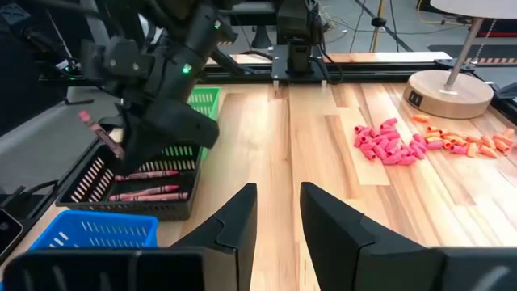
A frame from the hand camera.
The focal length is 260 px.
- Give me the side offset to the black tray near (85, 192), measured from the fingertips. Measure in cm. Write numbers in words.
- twenty-three centimetres to the left
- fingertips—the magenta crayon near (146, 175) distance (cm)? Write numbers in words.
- thirty-two centimetres
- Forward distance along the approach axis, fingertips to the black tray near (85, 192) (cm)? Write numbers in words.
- nineteen centimetres
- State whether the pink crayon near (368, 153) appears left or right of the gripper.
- right
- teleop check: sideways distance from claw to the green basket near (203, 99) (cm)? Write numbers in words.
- eleven centimetres to the left
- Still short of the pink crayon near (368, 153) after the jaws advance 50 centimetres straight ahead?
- no
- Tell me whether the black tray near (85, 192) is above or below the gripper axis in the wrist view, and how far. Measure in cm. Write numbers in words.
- eleven centimetres down
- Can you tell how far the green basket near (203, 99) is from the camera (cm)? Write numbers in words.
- forty-nine centimetres
